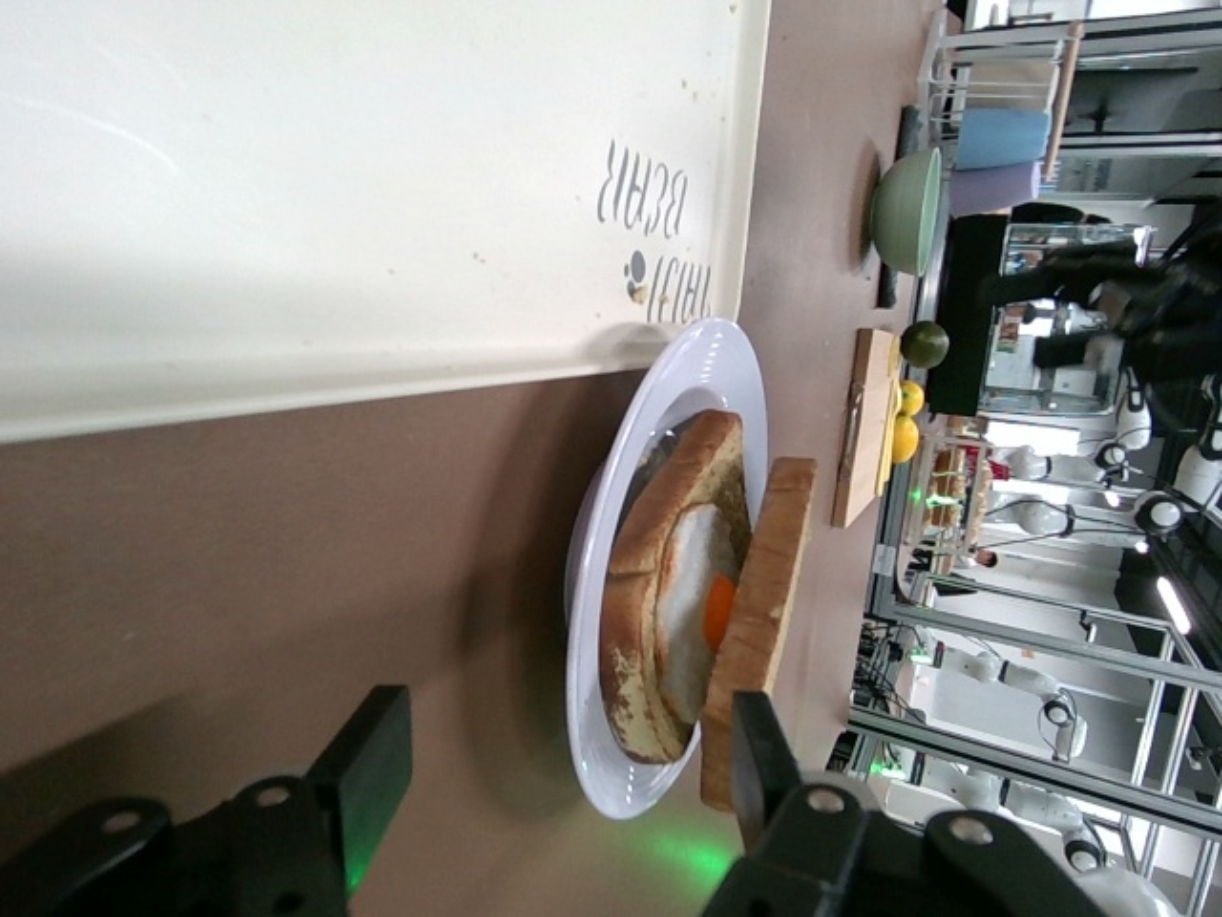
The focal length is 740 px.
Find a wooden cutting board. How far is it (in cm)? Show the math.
Position in the image: (863, 472)
Opposite edges: (857, 517), (882, 332)
Apparent size = √((882 − 857)² + (517 − 332)²) = 187 px
Actual size ≈ 23.6 cm
Distance = focal length × actual size ÷ apparent size = 740 × 23.6 ÷ 187 = 93.4 cm
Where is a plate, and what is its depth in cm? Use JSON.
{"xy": [707, 371], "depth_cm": 32.4}
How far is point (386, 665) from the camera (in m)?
0.21
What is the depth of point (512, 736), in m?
0.28
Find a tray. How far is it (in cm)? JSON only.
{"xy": [273, 205], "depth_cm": 15.3}
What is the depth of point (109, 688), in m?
0.14
